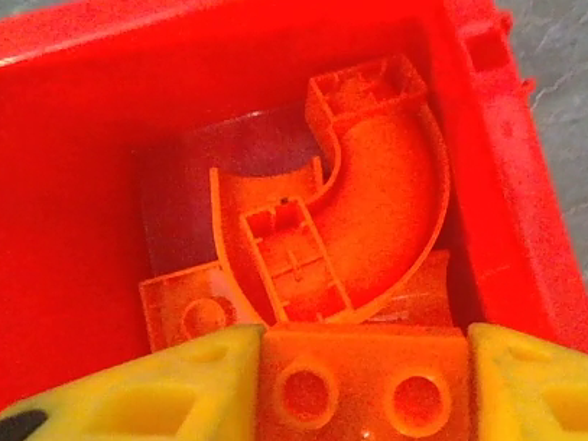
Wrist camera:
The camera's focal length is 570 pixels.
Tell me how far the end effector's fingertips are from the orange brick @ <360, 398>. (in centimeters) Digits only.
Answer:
1.2
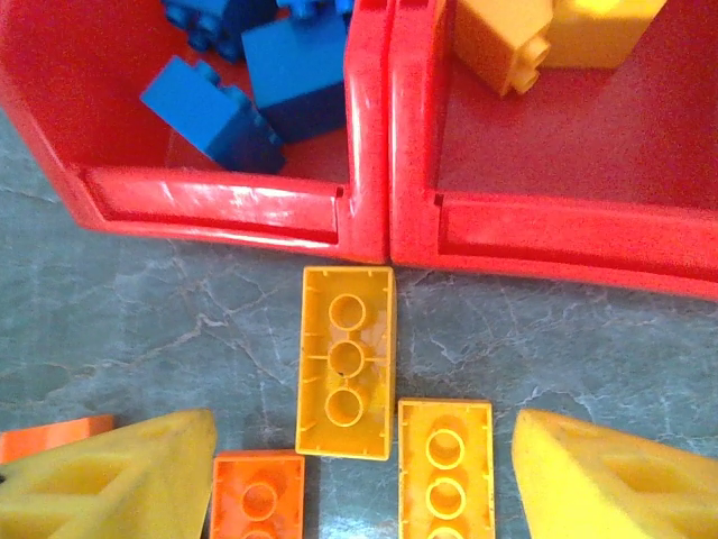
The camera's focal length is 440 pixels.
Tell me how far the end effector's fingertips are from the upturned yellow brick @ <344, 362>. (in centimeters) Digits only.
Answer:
6.0
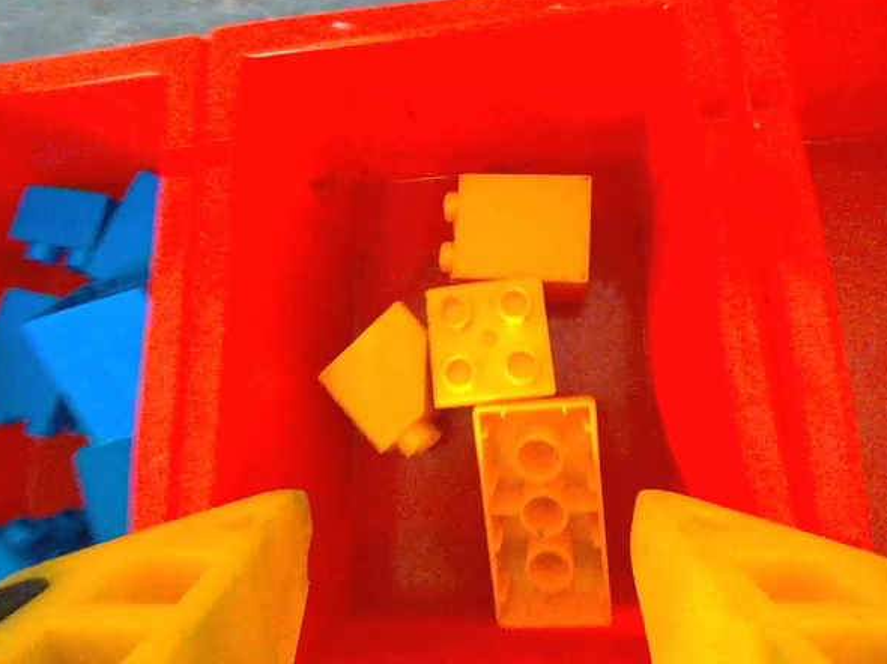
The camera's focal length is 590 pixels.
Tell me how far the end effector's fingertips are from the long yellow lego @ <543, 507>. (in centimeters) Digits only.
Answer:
6.6
